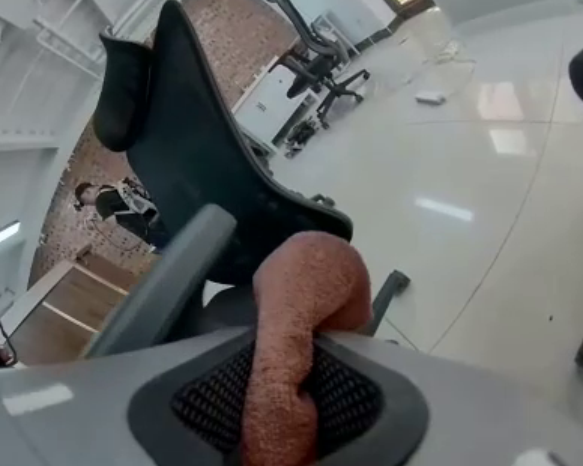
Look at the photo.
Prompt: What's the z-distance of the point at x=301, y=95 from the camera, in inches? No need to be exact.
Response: 111 inches

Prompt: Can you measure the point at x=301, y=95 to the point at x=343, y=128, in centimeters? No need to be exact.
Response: 160 centimeters

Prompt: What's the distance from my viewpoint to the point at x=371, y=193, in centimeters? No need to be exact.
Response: 104 centimeters

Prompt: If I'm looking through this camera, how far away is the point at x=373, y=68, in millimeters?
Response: 1824 millimeters

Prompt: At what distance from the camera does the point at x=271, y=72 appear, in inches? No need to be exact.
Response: 100 inches

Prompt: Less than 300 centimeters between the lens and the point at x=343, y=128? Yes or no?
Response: yes

